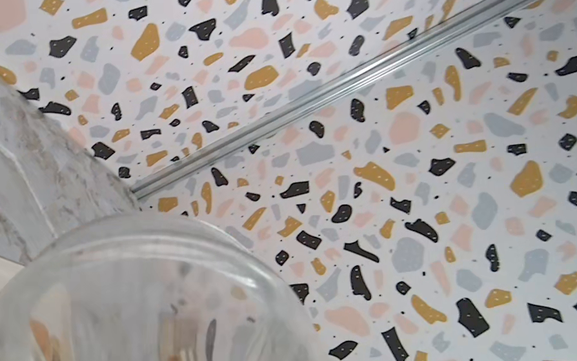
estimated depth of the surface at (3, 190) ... 410 mm
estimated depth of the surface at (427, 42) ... 944 mm
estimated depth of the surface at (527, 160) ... 887 mm
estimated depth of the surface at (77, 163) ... 634 mm
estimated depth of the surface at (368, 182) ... 898 mm
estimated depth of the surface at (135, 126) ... 765 mm
